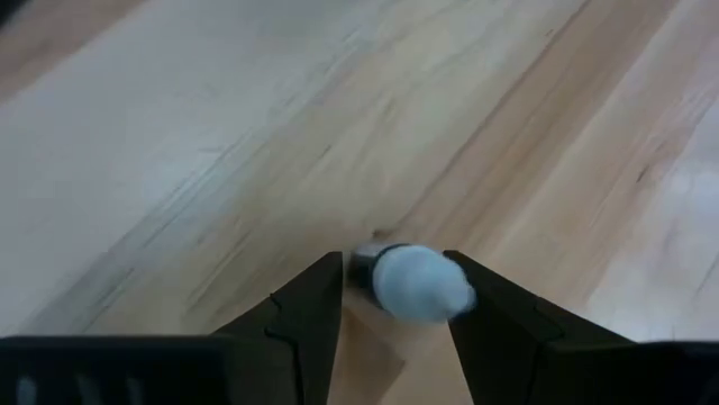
From the camera, how far is the small white-capped bottle near x=410, y=285?
[A] 87 mm
[B] 155 mm
[C] 276 mm
A

From the camera, how far is point x=474, y=190?
[A] 207 mm
[B] 131 mm
B

From the camera, how far is point x=327, y=345?
[A] 24 mm
[B] 84 mm
[C] 45 mm
[D] 157 mm
B

From the camera, how far is point x=637, y=213?
[A] 152 mm
[B] 86 mm
[C] 267 mm
[D] 468 mm
A

From the camera, how far is point x=290, y=365?
[A] 10 mm
[B] 32 mm
[C] 18 mm
[D] 58 mm
D

From the camera, how far is point x=520, y=219?
[A] 234 mm
[B] 45 mm
[C] 78 mm
[D] 135 mm
D

For this image, determine the depth of point x=292, y=136.
[A] 114 mm
[B] 229 mm
A

Point x=296, y=242 is less than 220 mm from camera, true?
[A] Yes
[B] No
A

